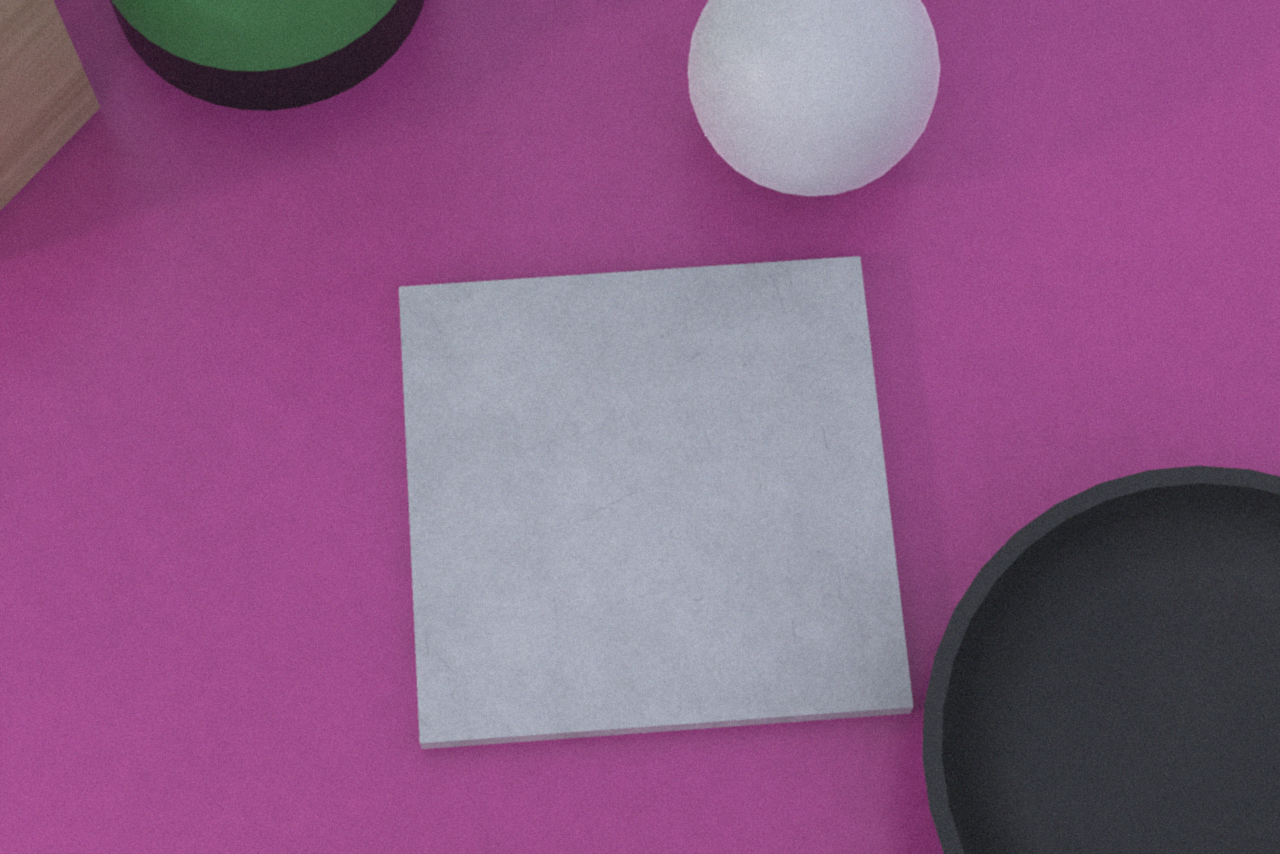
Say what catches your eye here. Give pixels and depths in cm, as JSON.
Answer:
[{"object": "ball", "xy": [813, 88], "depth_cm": 38.5}]

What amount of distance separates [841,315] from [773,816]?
0.087 metres

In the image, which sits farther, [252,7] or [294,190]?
[294,190]

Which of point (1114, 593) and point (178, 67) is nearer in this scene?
point (1114, 593)

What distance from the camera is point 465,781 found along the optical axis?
385mm

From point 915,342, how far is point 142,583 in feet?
0.452

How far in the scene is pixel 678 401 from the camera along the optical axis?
40.3cm

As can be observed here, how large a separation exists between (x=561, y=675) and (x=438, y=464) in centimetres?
4.2

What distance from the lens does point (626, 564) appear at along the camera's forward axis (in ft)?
1.289

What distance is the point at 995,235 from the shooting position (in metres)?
0.419

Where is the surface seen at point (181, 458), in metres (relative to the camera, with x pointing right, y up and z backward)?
(-0.078, -0.005, -0.403)

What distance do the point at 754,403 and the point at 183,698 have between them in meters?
0.107

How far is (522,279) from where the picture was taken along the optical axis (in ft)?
1.345

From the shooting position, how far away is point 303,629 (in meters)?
0.393

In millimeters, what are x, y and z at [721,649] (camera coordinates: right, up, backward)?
(13, -36, -388)

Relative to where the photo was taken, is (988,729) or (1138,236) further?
(1138,236)

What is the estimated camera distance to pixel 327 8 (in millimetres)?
399

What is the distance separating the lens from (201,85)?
0.420m
